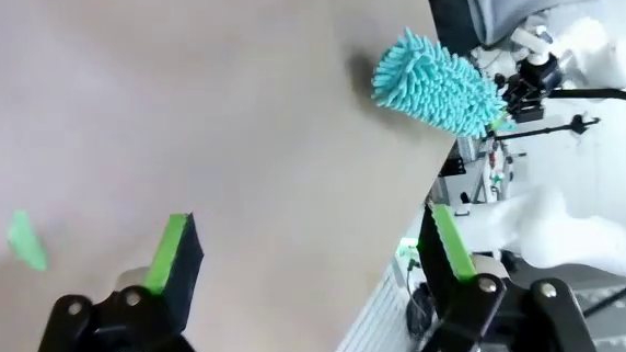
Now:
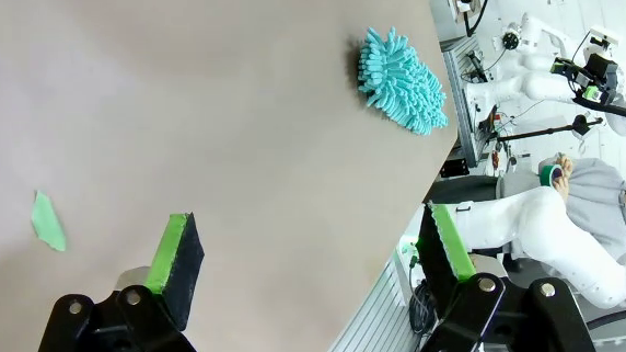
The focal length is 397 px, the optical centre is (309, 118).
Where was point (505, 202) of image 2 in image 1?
[505, 203]
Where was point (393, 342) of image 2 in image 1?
[391, 344]
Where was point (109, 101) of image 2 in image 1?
[92, 106]
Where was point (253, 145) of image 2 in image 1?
[248, 150]
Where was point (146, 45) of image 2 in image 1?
[132, 44]
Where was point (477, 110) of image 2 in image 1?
hidden
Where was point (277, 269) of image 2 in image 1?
[274, 281]
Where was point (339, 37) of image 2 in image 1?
[340, 37]
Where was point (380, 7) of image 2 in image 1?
[380, 3]
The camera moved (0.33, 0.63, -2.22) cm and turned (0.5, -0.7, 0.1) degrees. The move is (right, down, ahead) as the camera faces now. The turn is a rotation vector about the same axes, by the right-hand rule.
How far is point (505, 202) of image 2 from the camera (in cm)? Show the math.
Same point in image 1: (505, 203)
Lens distortion: too large to triangulate
Depth by eye ≈ 81.1 cm
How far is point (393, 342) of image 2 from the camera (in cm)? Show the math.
Same point in image 1: (391, 344)
Lens distortion: too large to triangulate
Depth by eye ≈ 82.8 cm
